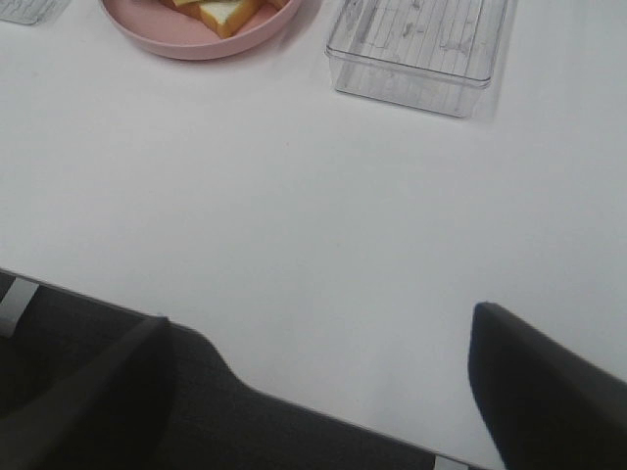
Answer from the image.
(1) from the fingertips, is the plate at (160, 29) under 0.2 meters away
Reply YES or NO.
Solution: NO
